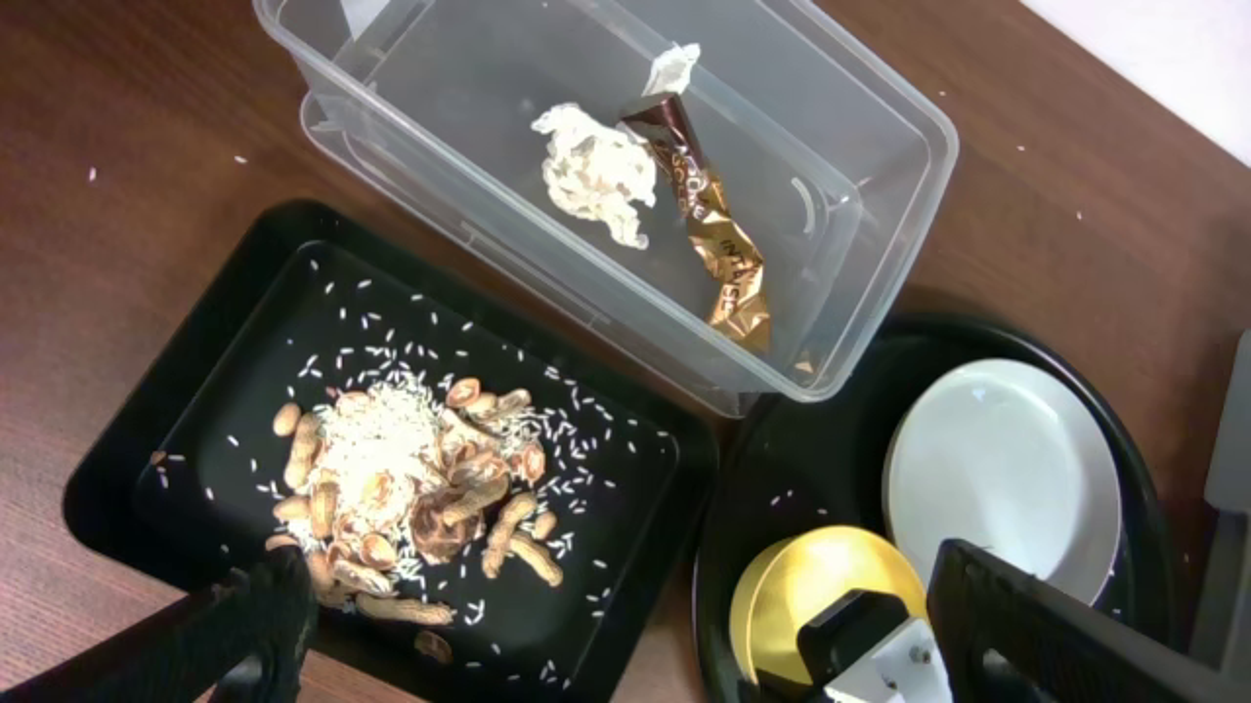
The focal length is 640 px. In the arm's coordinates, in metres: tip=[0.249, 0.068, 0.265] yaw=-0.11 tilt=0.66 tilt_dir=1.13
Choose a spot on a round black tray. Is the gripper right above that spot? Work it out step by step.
Round black tray: pixel (802, 471)
Going straight down, the gripper lands at: (504, 487)
Offset right in the image ≈ 0.188 m
Offset up in the image ≈ 0.009 m
Image right, in the arm's axes = (cos(yaw), sin(yaw)) = (cos(-0.11), sin(-0.11)) = (0.994, -0.110)
Image up, in the arm's axes = (-sin(yaw), cos(yaw)) = (0.110, 0.994)
Move = offset right * image right + offset up * image up = 0.188 * (0.994, -0.110) + 0.009 * (0.110, 0.994) = (0.188, -0.012) m
Goal = tip + move = (0.249, 0.068) + (0.188, -0.012) = (0.437, 0.056) m
Length of the move = sqrt(0.188^2 + (-0.012)^2) = 0.188 m
Lined up (within 0.02 m)? 0.188 >= 0.02, so no
